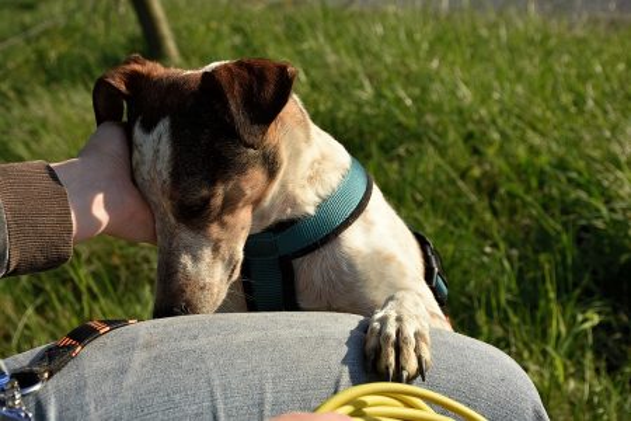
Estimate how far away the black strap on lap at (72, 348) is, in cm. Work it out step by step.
Edge pixels: (22, 394), (134, 319)
Actual size: about 7.0 cm
Apparent size = sqrt((134 - 22)^2 + (394 - 319)^2) = 135 px
Focal length: about 1600 px
Distance = focal length * actual size / apparent size = 1600 * 7.0 / 135 = 83.0 cm
